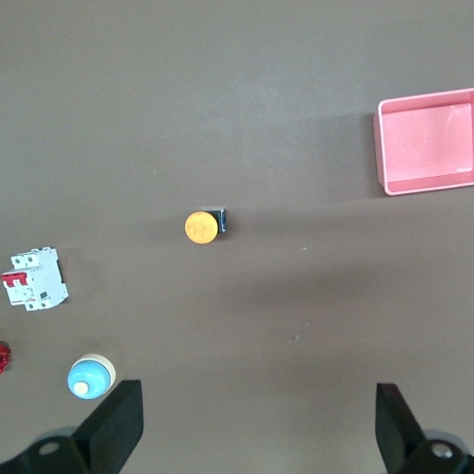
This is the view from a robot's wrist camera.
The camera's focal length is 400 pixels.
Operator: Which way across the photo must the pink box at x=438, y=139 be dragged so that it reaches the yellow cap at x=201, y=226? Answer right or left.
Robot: left
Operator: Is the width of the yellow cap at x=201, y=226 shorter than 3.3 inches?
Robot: yes
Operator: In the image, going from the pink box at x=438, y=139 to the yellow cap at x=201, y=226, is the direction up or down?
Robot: down
